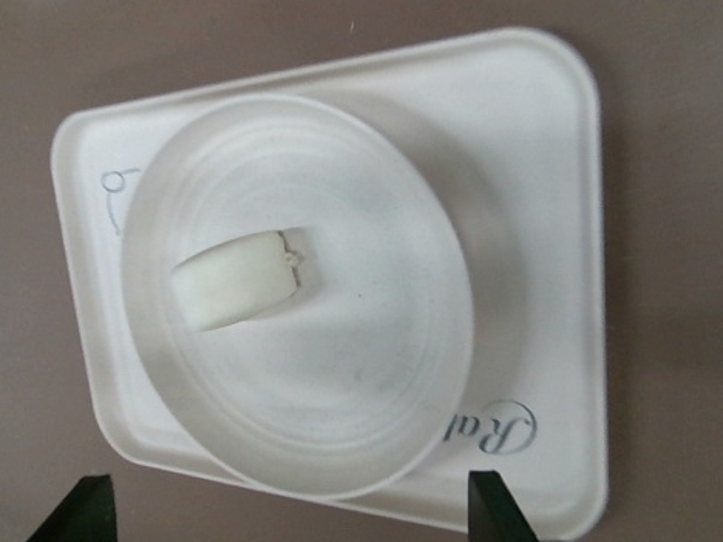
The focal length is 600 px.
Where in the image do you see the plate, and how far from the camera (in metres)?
(360, 402), 0.302 metres

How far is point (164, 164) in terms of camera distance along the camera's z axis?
0.31 m

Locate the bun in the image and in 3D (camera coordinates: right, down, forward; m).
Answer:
(238,281), at (-0.060, 0.005, 0.290)

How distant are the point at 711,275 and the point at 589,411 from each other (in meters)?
0.07

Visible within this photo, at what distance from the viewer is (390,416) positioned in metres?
0.30

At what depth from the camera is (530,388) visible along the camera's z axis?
264 millimetres

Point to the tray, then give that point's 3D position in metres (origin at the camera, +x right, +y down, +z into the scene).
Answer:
[529, 138], at (0.067, -0.053, 0.242)

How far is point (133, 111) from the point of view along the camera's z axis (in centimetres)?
32.6

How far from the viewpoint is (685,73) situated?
22.0 centimetres

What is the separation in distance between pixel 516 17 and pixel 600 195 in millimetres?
78

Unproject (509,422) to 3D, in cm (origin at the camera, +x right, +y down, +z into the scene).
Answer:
(6.6, 6.8, 27.1)

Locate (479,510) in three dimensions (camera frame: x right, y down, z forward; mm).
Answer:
(27, 54, 137)

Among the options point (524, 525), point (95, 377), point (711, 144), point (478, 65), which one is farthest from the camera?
point (95, 377)

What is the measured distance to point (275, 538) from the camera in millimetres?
356

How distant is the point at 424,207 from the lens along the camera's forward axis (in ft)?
0.87

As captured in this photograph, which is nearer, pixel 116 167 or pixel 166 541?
pixel 116 167

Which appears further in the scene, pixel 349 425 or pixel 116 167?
pixel 116 167

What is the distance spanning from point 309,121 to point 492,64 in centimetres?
8.7

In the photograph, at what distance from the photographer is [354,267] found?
288 mm

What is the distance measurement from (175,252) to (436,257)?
0.478 ft
